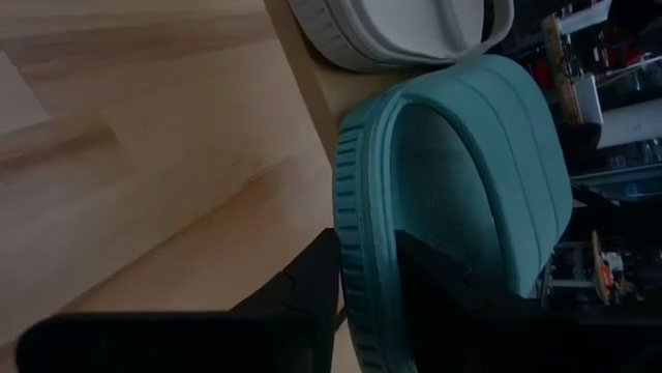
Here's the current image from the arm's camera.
Need the farther of point (128, 227) and point (572, 70) from the camera. Return JSON.
Answer: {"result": "point (572, 70)"}
what depth is point (164, 147) at
Give it in meters. Return JSON.
Answer: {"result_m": 0.235}
Which of the two, point (543, 252) or point (110, 277), is further from the camera? Return JSON.
Answer: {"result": "point (110, 277)"}
How far does point (264, 203) lie from the point of view of this shot, in meters? Return JSON.
Answer: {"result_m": 0.294}
Where along the depth axis is point (397, 78), counting from the camera, in meters? Return JSON.
Answer: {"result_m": 0.165}
What's the length of the vector from point (572, 70) to point (543, 252), in meters? Return JSON.
Answer: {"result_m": 2.475}
